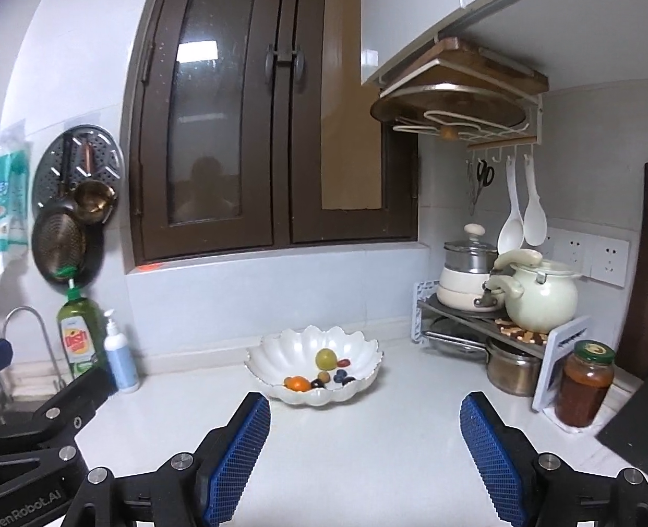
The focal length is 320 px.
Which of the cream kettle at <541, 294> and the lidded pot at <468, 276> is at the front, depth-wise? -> cream kettle
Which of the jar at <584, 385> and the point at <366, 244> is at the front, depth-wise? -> jar at <584, 385>
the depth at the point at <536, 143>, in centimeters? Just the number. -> 51.3
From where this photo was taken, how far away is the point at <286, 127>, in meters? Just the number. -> 0.759
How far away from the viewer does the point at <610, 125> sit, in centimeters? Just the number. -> 39.8
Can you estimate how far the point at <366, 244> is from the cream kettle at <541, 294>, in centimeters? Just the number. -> 46.5
